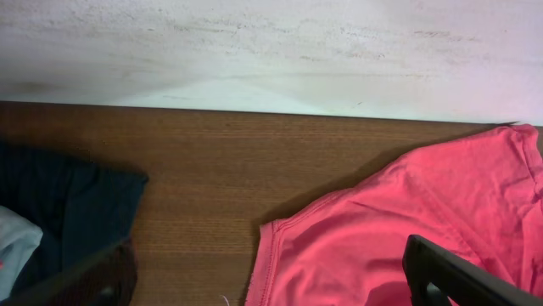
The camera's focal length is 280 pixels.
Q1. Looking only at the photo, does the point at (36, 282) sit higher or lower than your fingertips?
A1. lower

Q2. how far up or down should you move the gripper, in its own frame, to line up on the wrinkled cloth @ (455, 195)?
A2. down 11.0 cm

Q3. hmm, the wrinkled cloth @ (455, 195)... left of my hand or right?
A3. right

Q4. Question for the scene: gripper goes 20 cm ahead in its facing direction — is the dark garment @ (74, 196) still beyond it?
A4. no

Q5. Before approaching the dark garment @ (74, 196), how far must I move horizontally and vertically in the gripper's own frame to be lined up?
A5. left 15.8 cm / down 5.5 cm

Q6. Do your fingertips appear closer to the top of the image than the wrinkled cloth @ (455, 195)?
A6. no

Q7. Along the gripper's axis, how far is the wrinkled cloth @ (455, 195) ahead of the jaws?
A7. 19.2 cm

